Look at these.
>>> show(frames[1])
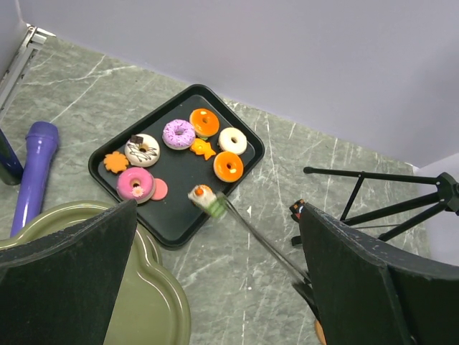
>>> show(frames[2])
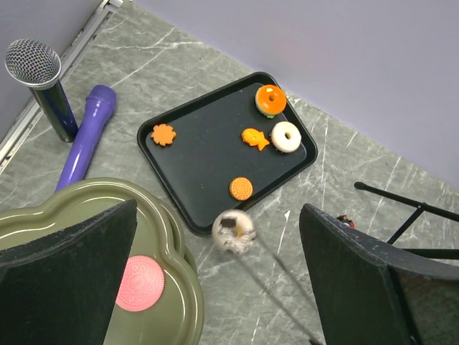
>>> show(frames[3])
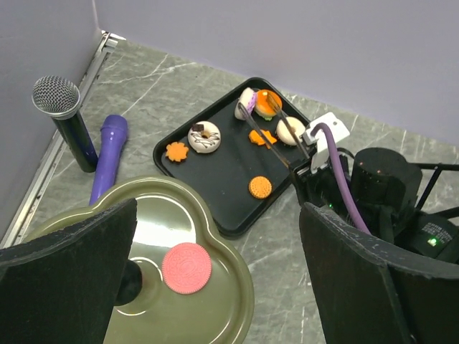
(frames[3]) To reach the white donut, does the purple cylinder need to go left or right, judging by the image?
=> right
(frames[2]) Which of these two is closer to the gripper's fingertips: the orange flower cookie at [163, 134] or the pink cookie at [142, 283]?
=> the pink cookie
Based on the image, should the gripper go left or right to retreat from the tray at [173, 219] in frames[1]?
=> right
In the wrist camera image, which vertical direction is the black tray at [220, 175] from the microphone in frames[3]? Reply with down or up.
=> down
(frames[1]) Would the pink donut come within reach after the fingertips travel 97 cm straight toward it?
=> yes
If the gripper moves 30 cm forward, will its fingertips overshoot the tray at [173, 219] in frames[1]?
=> yes
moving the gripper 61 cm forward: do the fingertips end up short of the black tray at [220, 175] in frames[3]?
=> no
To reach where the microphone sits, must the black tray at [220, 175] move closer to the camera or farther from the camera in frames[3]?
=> closer
